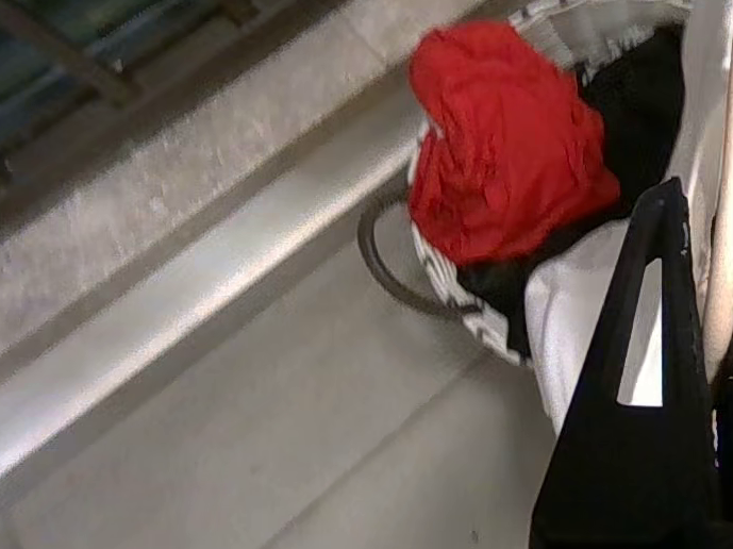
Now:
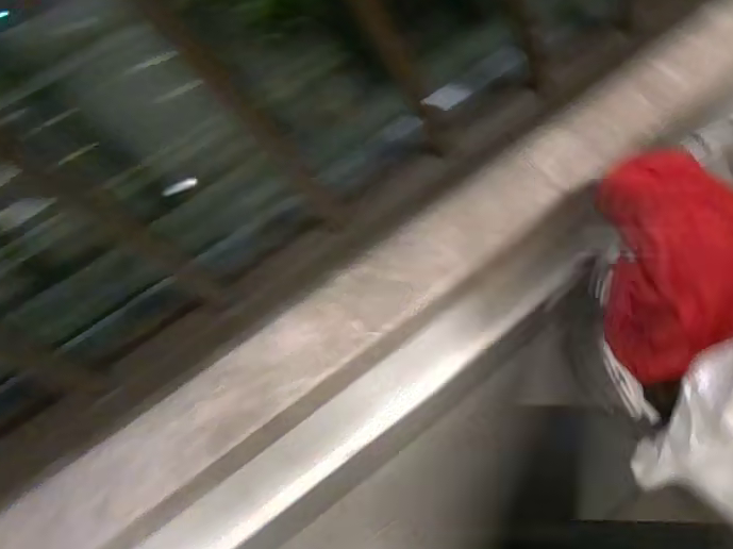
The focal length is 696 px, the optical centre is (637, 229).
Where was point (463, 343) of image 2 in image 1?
[294, 218]
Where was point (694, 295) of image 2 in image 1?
[501, 177]
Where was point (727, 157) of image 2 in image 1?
[557, 27]
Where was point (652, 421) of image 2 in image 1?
[461, 303]
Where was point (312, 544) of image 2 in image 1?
[158, 416]
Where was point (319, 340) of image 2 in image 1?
[117, 222]
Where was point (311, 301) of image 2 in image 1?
[104, 180]
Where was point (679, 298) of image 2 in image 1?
[485, 180]
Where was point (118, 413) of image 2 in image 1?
out of view
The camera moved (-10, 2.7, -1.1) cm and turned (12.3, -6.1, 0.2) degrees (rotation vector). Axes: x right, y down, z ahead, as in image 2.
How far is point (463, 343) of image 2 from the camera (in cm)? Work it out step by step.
Match in image 1: (294, 218)
Lens distortion: small
Without the rotation = (294, 218) rotated by (-12.3, 6.1, -0.2) degrees = (377, 368)
Disparity in x = 377 − 463 = -86 px
Pixels from centre = 377 − 637 = -260 px
Depth = (focal length × move right − pixels from centre × move ahead) / disparity = (696 × (-10) − (-260) × (-1.1)) / (-86) = (-6960 − 286) / (-86) = -7246 / (-86) = 84.3 cm
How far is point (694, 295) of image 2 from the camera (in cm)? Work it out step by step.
Match in image 1: (501, 177)
Lens distortion: small
Without the rotation = (501, 177) rotated by (-12.3, 6.1, -0.2) degrees = (576, 327)
Disparity in x = 576 − 694 = -118 px
Pixels from centre = 576 − 637 = -61 px
Depth = (focal length × move right − pixels from centre × move ahead) / disparity = (696 × (-10) − (-61) × (-1.1)) / (-118) = (-6960 − 67.1) / (-118) = -7027.1 / (-118) = 59.6 cm
